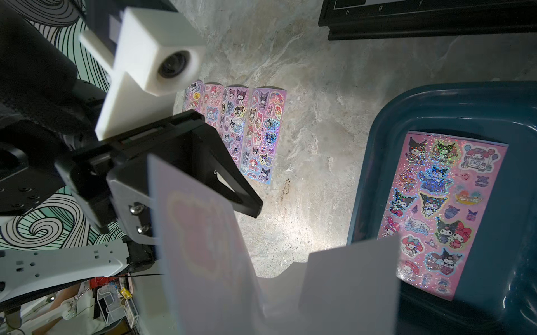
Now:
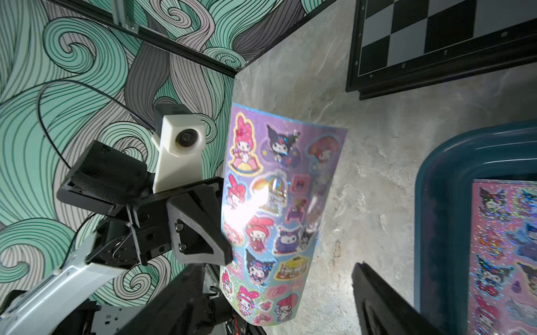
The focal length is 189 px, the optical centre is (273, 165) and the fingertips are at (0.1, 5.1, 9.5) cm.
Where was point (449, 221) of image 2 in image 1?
[383, 163]
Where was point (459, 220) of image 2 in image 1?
[389, 162]
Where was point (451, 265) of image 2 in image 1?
[377, 196]
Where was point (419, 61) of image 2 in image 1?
[396, 6]
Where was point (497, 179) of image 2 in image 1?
[424, 131]
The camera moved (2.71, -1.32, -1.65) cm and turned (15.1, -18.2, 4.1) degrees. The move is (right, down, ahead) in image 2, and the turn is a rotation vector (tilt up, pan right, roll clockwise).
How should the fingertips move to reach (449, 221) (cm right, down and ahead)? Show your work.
Match in image 1: (383, 163)
Lens distortion: small
Without the rotation = (383, 163) rotated by (-15.1, 18.2, -4.1) degrees = (494, 208)
Shift in x = 494 - 449 = 45 px
Pixels from centre = 494 - 273 = 221 px
Depth = (focal length * move right - pixels from centre * move ahead) / shift = (189 * 2.71 - 221 * (-1.65)) / 45 = (512.19 - (-364.65)) / 45 = 876.84 / 45 = 19.5 cm
Right of the camera: about 18.2 cm
Down from the camera: about 5.4 cm
From the fingertips = (right, down, depth) - fingertips = (18.2, 5.4, 19.5) - (0.1, 5.1, 9.5) = (18.1, 0.3, 10.0) cm
If I closed now, would that point be between the fingertips? no
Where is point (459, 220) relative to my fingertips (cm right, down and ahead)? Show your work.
Match in image 1: (389, 162)
Lens distortion: small
Without the rotation = (389, 162) rotated by (-15.1, 18.2, -4.1) degrees = (504, 206)
Shift in x = 504 - 459 = 45 px
Pixels from centre = 504 - 273 = 231 px
Depth = (focal length * move right - pixels from centre * move ahead) / shift = (189 * 2.71 - 231 * (-1.65)) / 45 = (512.19 - (-381.15)) / 45 = 893.34 / 45 = 19.9 cm
Right of the camera: about 19.6 cm
Down from the camera: about 5.4 cm
From the fingertips = (right, down, depth) - fingertips = (19.6, 5.4, 19.9) - (0.1, 5.1, 9.5) = (19.5, 0.3, 10.4) cm
If I closed now, would that point be between the fingertips? no
